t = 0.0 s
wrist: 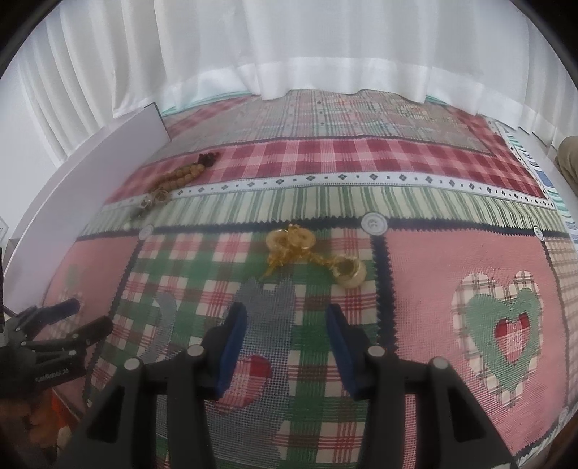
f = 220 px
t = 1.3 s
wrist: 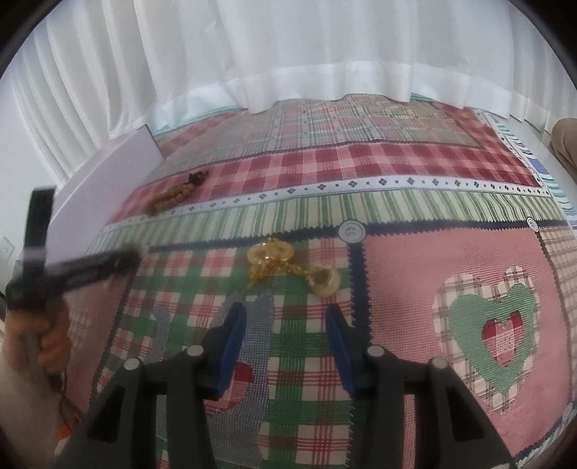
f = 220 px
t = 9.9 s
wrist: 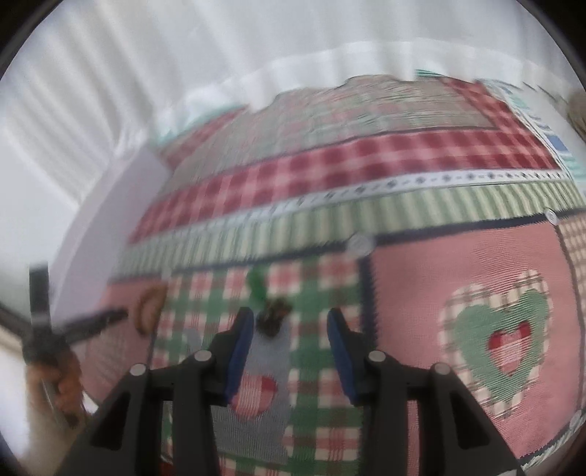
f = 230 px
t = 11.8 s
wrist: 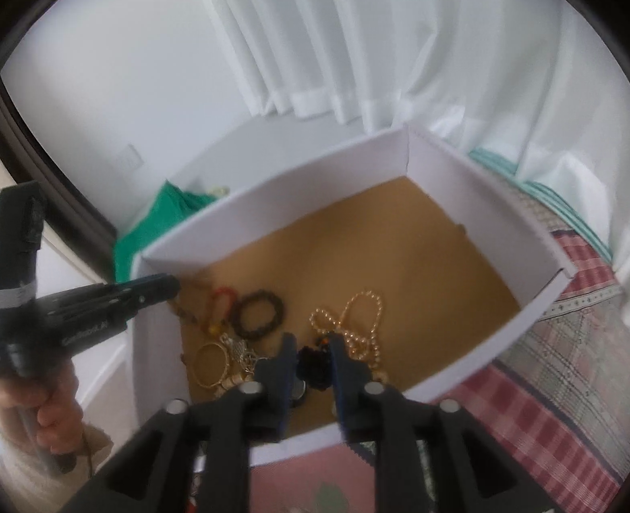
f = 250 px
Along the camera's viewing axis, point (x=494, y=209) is 22.4 cm out.
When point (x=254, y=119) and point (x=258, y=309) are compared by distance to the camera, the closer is point (x=258, y=309).
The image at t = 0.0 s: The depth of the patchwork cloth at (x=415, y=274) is 14.6 cm.
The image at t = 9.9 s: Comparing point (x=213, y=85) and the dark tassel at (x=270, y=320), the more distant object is point (x=213, y=85).
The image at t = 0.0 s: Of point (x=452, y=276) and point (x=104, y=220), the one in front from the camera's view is point (x=452, y=276).
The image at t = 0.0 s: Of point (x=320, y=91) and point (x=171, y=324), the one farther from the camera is point (x=320, y=91).
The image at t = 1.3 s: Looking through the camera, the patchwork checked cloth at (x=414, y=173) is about 21.4 cm away.
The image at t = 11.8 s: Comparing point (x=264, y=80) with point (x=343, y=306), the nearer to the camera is point (x=343, y=306).
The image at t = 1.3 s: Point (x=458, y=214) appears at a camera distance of 16.9 cm.
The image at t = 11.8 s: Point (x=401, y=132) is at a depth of 32.3 cm.
